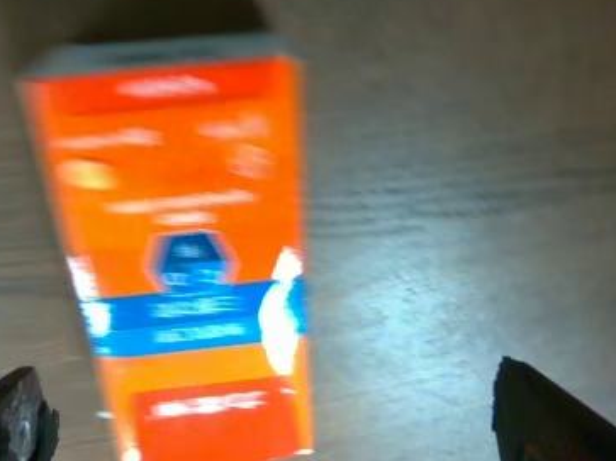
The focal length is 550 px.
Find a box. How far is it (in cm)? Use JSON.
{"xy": [163, 114], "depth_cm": 14.2}
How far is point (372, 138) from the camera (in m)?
0.190
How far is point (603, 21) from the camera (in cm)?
18.0
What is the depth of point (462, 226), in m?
0.207
